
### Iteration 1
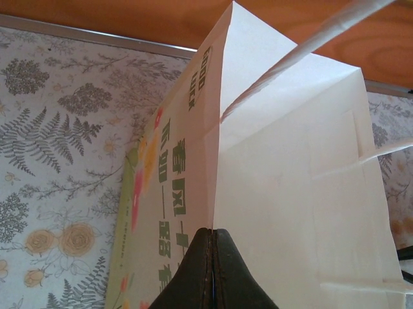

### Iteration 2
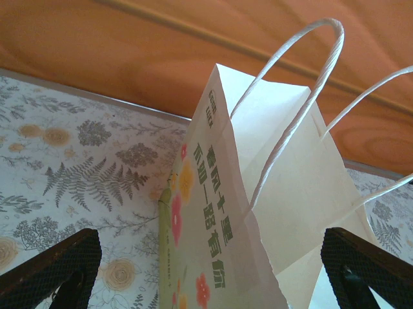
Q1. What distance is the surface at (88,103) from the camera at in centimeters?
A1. Close to 49.3 cm.

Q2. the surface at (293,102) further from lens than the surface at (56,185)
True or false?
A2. False.

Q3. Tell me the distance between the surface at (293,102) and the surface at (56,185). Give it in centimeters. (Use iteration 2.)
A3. The distance is about 35.0 cm.

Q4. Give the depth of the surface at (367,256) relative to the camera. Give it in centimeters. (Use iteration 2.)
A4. Maybe 6.9 cm.

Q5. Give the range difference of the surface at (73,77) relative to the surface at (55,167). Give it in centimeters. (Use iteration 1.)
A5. 5.3 cm more distance.

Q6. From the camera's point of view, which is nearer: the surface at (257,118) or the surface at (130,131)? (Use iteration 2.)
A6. The nearer one is the surface at (257,118).

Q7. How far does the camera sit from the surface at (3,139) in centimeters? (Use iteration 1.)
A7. Around 32.8 cm.

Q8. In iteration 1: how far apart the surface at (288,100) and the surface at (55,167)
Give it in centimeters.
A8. 30.5 cm

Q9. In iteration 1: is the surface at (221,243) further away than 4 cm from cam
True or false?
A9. True.

